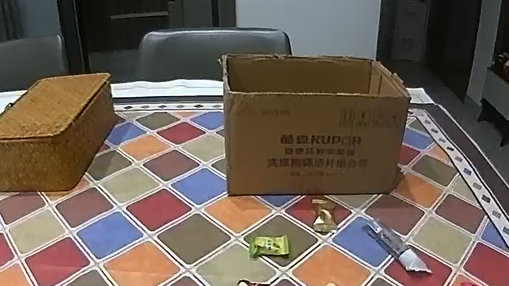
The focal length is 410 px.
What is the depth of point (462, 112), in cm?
249.4
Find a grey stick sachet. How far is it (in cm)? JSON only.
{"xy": [398, 249], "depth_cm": 43.6}
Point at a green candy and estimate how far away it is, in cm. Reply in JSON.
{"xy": [271, 247], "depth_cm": 45.0}
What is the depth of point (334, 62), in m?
0.57
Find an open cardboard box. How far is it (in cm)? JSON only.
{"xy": [313, 139], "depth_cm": 49.3}
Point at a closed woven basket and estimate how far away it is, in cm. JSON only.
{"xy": [50, 134], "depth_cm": 53.2}
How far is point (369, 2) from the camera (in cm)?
144.0
